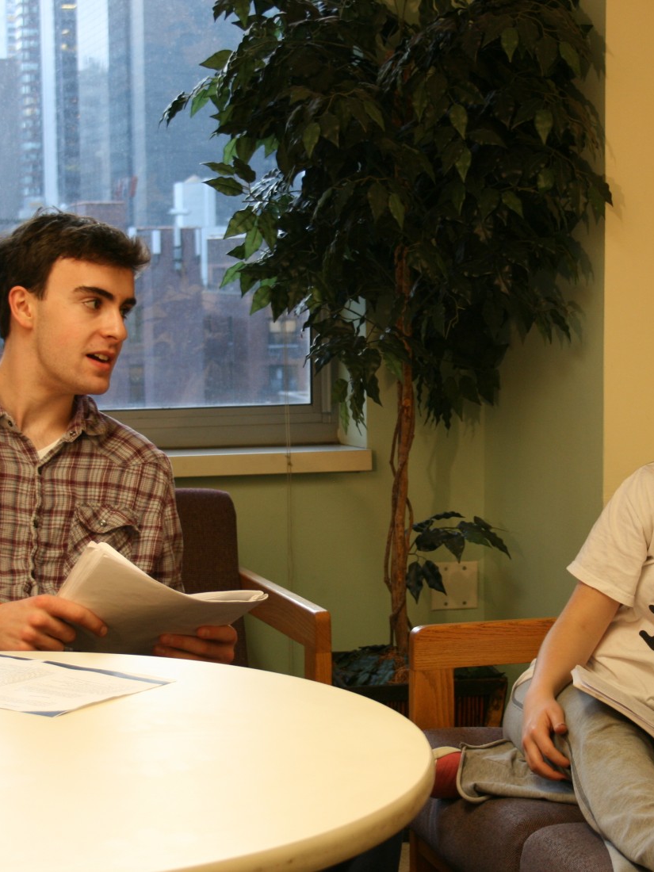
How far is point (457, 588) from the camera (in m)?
3.29
